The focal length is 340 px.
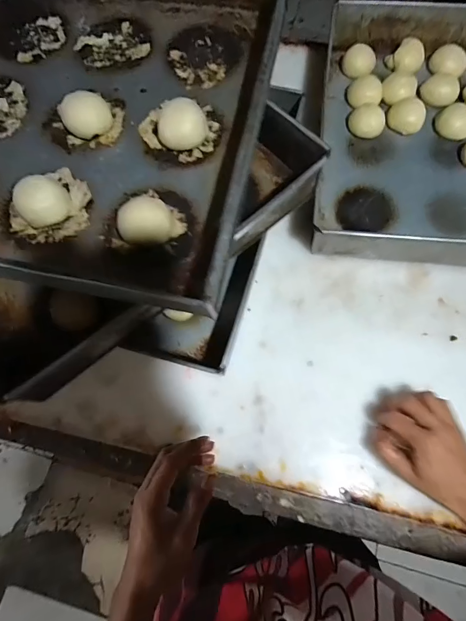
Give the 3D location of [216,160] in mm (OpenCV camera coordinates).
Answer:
(-17, -159, 363)

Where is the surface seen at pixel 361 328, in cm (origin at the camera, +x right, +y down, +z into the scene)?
(17.0, 2.4, 45.2)

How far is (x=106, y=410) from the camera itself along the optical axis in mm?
432

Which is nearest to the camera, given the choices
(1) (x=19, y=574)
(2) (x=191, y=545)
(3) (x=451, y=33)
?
(2) (x=191, y=545)

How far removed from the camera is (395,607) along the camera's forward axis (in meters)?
0.296

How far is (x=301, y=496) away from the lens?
0.403 metres

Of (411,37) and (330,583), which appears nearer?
(330,583)

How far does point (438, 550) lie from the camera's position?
388mm

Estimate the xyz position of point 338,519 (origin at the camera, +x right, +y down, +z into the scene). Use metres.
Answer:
(0.123, 0.244, 0.398)

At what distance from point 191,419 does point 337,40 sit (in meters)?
0.647

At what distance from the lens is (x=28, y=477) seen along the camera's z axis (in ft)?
3.984

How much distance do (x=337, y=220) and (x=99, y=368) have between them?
391mm

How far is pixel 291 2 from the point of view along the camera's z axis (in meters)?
1.886

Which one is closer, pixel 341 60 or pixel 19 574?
pixel 341 60

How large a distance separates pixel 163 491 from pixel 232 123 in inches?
14.96

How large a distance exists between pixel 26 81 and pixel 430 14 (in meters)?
0.595

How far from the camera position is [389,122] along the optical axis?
540mm

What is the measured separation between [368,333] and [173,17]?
473 millimetres

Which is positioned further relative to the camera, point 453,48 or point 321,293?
point 453,48

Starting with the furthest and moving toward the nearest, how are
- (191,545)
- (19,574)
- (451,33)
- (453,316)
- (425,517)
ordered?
(19,574)
(451,33)
(453,316)
(425,517)
(191,545)

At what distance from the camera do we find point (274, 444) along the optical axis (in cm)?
41.5

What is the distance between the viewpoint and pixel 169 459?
322 mm

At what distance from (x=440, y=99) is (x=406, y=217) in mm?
220
